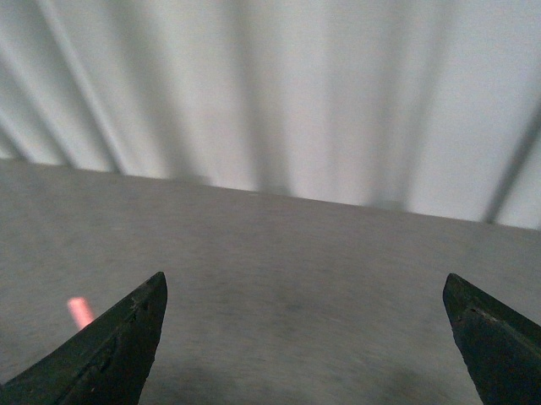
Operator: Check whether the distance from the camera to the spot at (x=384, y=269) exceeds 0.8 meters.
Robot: no
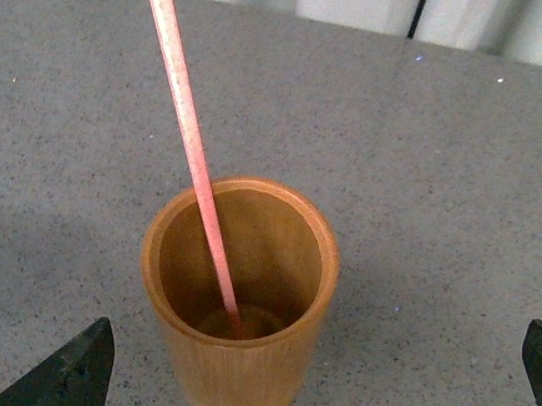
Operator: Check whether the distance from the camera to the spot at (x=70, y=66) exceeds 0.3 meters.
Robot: yes
